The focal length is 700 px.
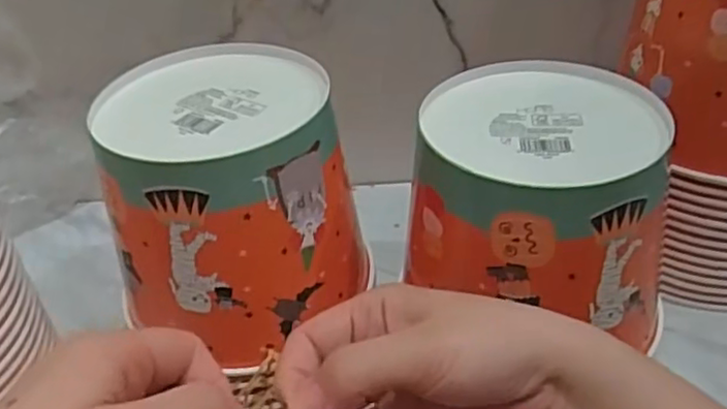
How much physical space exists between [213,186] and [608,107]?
0.22 m

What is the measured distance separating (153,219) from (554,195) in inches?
7.80

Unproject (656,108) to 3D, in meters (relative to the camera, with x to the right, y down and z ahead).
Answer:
(0.157, -0.051, 0.375)

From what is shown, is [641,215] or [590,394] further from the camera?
[641,215]

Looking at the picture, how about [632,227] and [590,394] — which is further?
[632,227]

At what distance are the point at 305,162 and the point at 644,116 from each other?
0.18 m

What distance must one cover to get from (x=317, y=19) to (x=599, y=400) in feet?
1.16

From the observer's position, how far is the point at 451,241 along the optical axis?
0.37 metres

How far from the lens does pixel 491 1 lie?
0.53 meters

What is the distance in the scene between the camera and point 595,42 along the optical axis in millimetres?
540

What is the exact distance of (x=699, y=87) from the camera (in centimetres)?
40.4

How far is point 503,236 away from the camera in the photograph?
0.34 metres

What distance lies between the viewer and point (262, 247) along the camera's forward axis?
0.36 metres

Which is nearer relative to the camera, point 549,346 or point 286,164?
point 549,346

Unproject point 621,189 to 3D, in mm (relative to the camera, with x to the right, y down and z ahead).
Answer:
(120, -7, 327)

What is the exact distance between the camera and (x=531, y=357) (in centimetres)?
28.4

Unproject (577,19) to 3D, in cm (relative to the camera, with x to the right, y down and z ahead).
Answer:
(16.4, -14.2, 53.6)

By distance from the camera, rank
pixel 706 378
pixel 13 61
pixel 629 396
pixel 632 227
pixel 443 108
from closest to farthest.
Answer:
pixel 629 396
pixel 632 227
pixel 443 108
pixel 706 378
pixel 13 61

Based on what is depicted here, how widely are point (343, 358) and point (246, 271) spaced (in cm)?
11.0

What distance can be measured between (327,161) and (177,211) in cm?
8.5

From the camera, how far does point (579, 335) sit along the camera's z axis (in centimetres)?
29.2

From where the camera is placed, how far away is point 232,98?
398 mm

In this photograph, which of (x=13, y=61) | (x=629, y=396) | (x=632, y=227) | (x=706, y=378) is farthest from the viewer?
(x=13, y=61)
